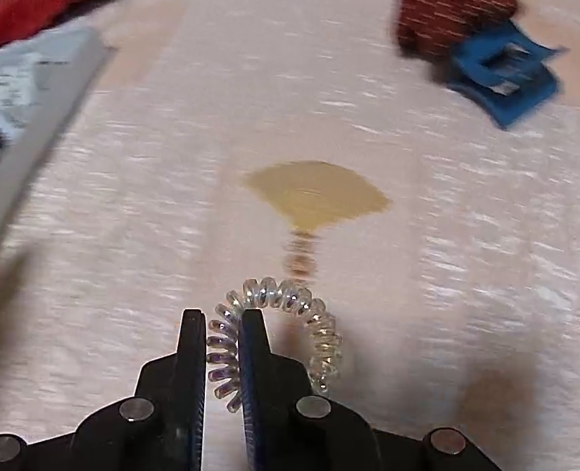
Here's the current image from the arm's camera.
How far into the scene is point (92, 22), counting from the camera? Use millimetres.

407 millimetres.

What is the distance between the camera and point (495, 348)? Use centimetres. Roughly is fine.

16 centimetres.

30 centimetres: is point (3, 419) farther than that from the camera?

No.

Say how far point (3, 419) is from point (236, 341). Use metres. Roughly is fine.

0.15 metres.

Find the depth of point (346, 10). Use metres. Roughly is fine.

0.31 metres.

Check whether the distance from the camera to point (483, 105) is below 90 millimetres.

No.

